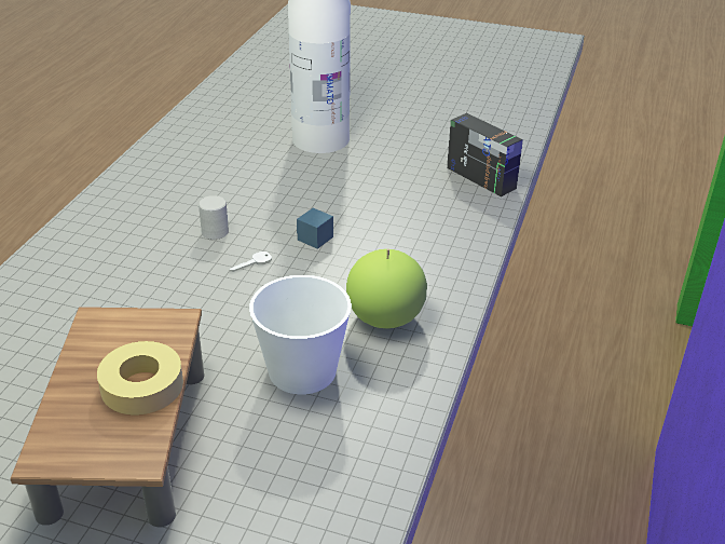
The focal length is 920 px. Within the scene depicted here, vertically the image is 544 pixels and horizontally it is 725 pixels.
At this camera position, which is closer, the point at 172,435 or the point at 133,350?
the point at 172,435

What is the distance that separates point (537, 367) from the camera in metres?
2.202

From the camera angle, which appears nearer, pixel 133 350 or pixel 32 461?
pixel 32 461

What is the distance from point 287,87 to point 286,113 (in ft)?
0.272

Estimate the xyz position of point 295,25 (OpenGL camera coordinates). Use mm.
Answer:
(-81, 297, -1107)

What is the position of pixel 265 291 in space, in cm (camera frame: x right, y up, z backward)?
(-8.8, -1.8, -83.9)

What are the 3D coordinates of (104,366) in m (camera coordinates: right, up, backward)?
(-0.209, -0.076, -0.740)

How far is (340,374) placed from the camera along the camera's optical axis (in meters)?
0.861

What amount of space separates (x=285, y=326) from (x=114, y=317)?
0.157 m

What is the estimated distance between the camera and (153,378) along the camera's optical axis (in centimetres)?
73.0

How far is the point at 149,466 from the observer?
681 millimetres

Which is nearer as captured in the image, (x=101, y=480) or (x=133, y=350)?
(x=101, y=480)

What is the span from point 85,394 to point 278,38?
90.2 cm

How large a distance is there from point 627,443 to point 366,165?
1135 millimetres

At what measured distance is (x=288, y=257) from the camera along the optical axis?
1010 mm

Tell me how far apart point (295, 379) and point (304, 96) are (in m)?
0.458

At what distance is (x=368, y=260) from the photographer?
88.7 centimetres

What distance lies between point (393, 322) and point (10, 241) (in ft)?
6.546

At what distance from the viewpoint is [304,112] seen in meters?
1.168

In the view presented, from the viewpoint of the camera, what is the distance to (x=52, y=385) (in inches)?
29.47

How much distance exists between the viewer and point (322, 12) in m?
1.086
